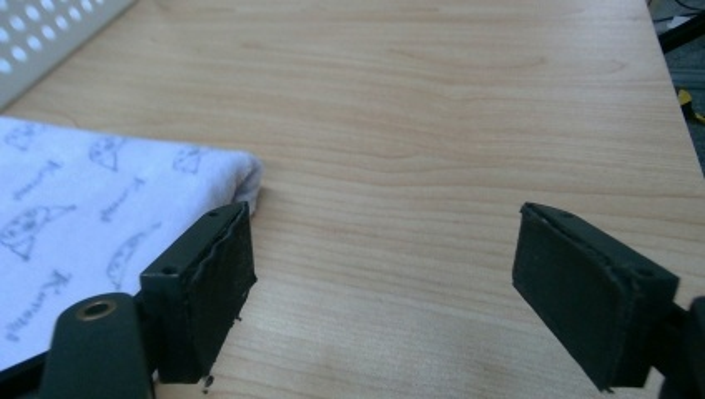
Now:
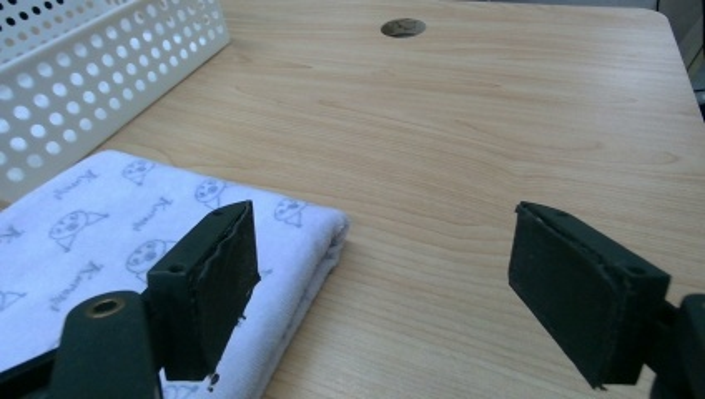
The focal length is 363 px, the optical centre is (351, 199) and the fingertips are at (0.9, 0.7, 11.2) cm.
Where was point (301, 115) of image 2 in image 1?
[223, 61]
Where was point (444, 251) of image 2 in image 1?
[373, 188]
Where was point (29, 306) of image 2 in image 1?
out of view
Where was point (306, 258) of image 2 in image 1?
[201, 206]
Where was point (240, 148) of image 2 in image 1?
[153, 103]
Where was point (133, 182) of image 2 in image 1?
[17, 147]
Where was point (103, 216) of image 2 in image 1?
out of view
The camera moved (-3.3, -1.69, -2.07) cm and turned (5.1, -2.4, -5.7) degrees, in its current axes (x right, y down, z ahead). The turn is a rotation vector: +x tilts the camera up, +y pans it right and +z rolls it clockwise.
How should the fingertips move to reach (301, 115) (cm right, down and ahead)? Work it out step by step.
Same point in image 1: (223, 61)
Lens distortion: small
With the camera's turn undone = (223, 61) rotated by (-5.1, 2.4, 5.7) degrees = (255, 88)
Shift in x = 255 - 301 = -46 px
Pixels from centre = 255 - 351 = -96 px
Depth = (focal length · move right - pixels from centre · move ahead) / shift = (363 · (-3.3) - (-96) · (-2.07)) / (-46) = (-1197.9 - 198.72) / (-46) = -1396.62 / (-46) = 30.4 cm
Right of the camera = (x - centre x) · depth / focal length = (301 - 351) · 30.4 / 363 = -4.2 cm
Down from the camera = (y - centre y) · depth / focal length = (115 - 199) · 30.4 / 363 = -7.0 cm
Offset = (right, down, depth) - fingertips = (-4.2, -7.0, 30.4) - (0.9, 0.7, 11.2) = (-5.1, -7.7, 19.2) cm
Between the fingers? no
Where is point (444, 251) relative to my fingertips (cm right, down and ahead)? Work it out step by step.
Same point in image 1: (373, 188)
Lens distortion: small
With the camera's turn undone = (373, 188) rotated by (-5.1, 2.4, 5.7) degrees = (388, 223)
Shift in x = 388 - 444 = -56 px
Pixels from centre = 388 - 351 = 37 px
Depth = (focal length · move right - pixels from centre · move ahead) / shift = (363 · (-3.3) - 37 · (-2.07)) / (-56) = (-1197.9 - (-76.59)) / (-56) = -1121.31 / (-56) = 20.0 cm
Right of the camera = (x - centre x) · depth / focal length = (444 - 351) · 20.0 / 363 = 5.1 cm
Down from the camera = (y - centre y) · depth / focal length = (251 - 199) · 20.0 / 363 = 2.9 cm
Offset = (right, down, depth) - fingertips = (5.1, 2.9, 20.0) - (0.9, 0.7, 11.2) = (4.2, 2.2, 8.8) cm
Between the fingers? no
